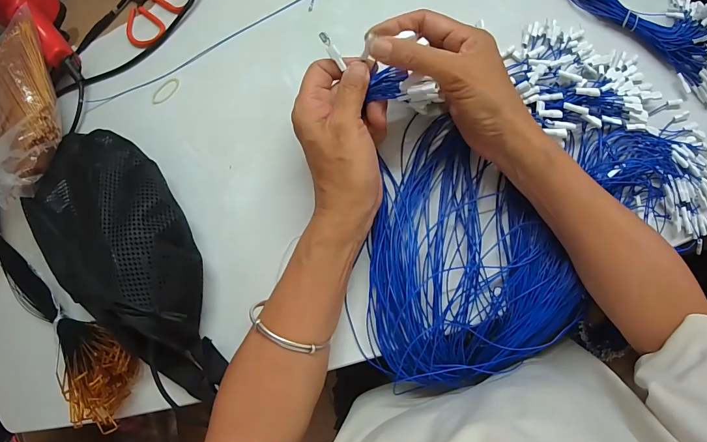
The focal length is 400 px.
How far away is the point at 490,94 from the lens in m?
0.235

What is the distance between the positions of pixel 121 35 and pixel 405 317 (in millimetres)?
442

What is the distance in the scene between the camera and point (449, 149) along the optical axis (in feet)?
1.048

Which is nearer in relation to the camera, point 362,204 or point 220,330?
point 362,204

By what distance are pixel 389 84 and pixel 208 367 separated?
285 millimetres

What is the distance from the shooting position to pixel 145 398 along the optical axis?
0.348 meters

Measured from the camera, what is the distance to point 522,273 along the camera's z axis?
0.969ft

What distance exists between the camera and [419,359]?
1.017 ft

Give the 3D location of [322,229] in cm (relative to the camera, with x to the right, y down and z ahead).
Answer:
(-2.1, 0.6, 27.1)

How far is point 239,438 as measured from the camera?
0.262 meters

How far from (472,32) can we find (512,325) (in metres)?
0.227

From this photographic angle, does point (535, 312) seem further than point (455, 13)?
No

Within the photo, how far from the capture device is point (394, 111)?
0.328 metres

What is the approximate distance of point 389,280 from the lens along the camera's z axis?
0.315 metres

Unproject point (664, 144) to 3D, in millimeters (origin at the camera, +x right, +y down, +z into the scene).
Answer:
(280, -78, 278)

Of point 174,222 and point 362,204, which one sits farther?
point 174,222

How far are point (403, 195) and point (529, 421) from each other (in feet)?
0.638

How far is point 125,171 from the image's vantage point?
30.0cm

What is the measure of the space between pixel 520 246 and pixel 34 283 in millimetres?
505

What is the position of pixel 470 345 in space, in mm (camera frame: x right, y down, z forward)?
(100, 104, 319)

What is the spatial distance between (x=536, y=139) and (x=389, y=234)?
0.445ft
